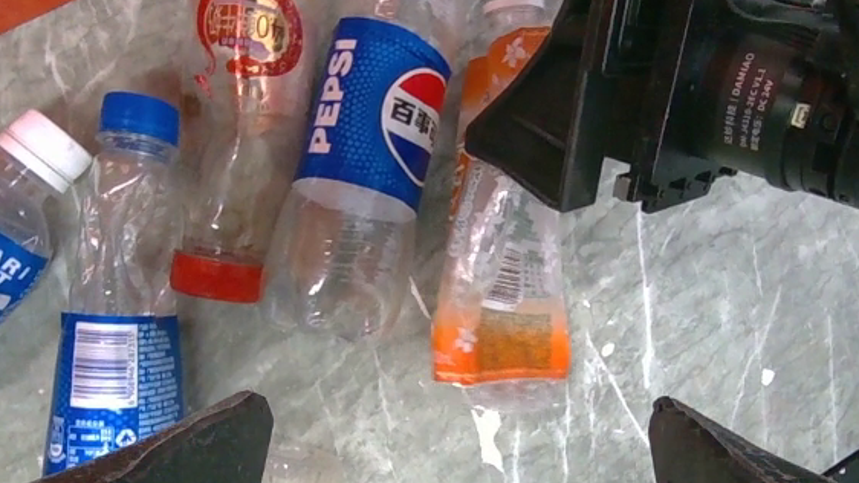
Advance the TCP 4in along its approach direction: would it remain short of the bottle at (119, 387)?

no

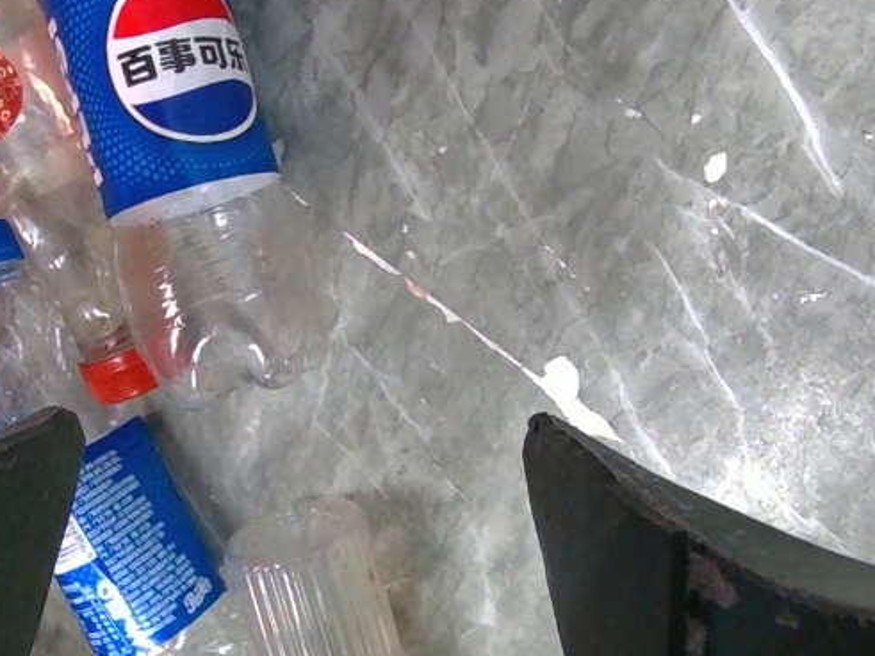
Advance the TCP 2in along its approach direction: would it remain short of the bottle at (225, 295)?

yes

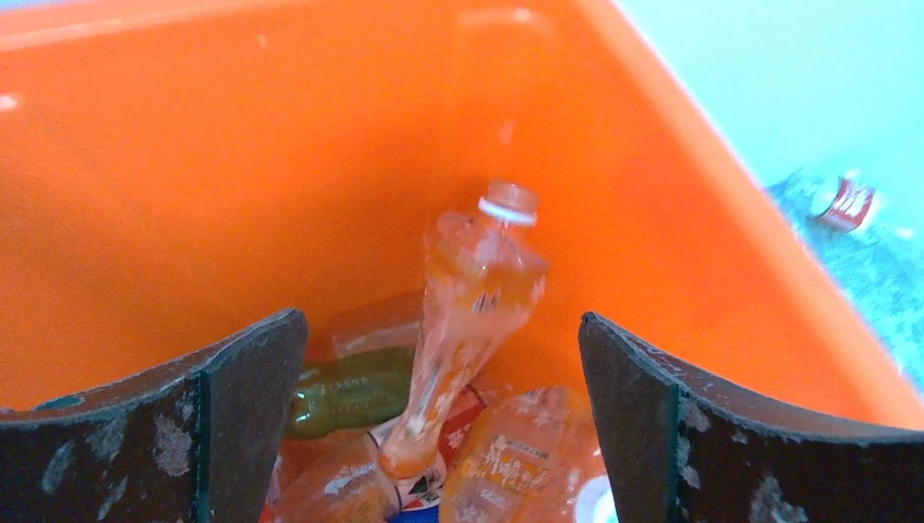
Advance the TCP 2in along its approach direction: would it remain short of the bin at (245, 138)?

yes

